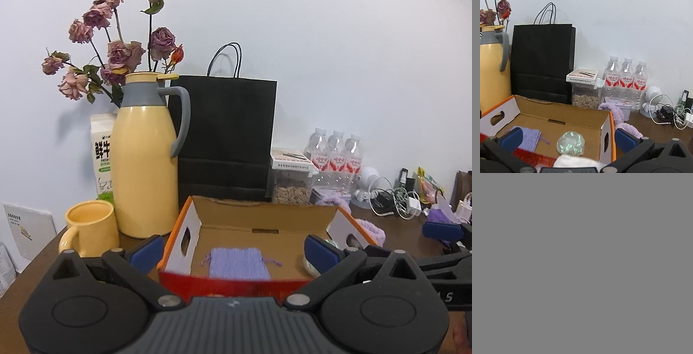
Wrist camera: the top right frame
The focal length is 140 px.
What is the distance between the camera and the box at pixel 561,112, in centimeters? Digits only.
43.6

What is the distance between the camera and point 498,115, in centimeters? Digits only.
35.6

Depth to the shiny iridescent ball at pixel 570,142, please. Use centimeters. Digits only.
27.9

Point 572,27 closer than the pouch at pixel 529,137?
nope

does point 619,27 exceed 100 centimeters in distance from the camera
nope

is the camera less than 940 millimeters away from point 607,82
yep

